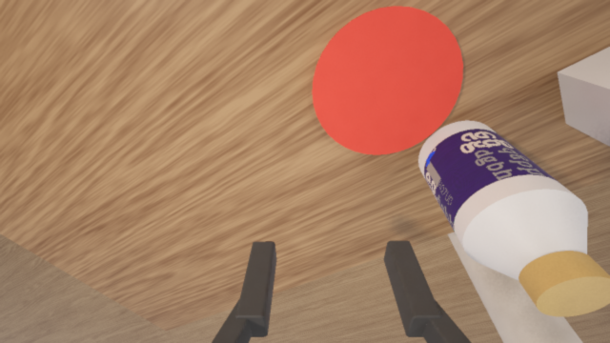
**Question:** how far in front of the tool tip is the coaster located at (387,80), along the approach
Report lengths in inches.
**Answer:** Around 4 inches.

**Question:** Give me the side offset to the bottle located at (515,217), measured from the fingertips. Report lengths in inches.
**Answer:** 4 inches to the right.

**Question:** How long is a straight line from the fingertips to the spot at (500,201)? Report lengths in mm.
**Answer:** Around 90 millimeters.

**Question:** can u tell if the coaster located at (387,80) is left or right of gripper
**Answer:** Right.

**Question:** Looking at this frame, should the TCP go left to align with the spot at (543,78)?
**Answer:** No.

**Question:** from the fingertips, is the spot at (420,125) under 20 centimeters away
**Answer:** Yes.

